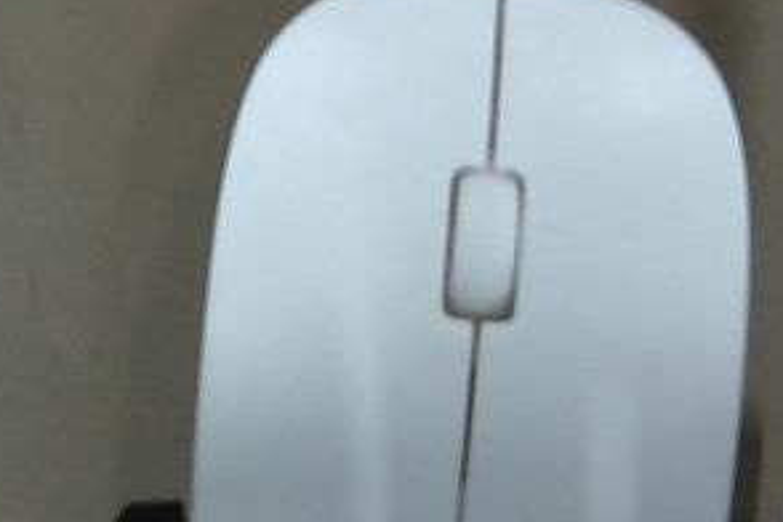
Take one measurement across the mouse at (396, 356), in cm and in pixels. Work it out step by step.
Physical span ≈ 5.8 cm
Endpoints: (204, 343), (741, 381)
Span in pixels = √((741 - 204)² + (381 - 343)²) = 538 px
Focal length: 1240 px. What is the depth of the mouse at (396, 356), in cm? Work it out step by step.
Depth = focal length · physical span / span in pixels = 1240 · 5.8 / 538 = 13.4 cm
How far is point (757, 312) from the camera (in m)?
0.15
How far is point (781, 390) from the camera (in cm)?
15.3
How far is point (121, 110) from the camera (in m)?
0.15
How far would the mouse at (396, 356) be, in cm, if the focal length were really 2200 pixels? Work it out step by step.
Depth = focal length · physical span / span in pixels = 2200 · 5.8 / 538 = 23.7 cm
